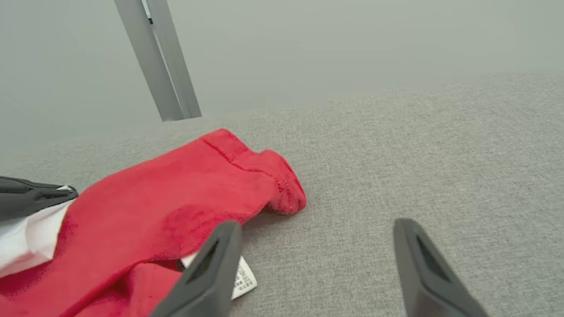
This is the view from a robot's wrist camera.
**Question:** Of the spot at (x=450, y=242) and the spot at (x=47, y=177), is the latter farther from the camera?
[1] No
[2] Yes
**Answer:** [2]

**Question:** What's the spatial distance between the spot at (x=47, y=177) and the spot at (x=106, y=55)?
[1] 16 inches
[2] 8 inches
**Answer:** [1]

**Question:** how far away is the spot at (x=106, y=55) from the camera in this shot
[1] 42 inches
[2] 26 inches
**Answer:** [2]

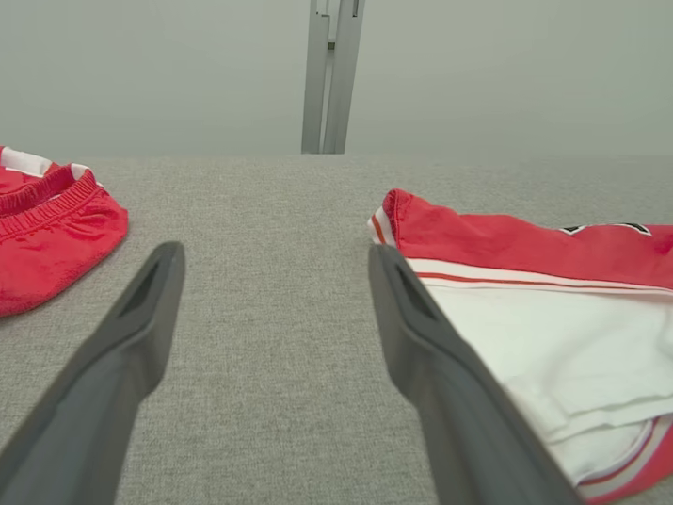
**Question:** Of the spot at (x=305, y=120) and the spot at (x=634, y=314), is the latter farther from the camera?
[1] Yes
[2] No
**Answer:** [2]

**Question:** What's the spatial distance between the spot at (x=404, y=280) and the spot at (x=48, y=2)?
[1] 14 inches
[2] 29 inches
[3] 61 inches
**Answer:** [2]

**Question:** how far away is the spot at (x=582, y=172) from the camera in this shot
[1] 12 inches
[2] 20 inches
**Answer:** [2]

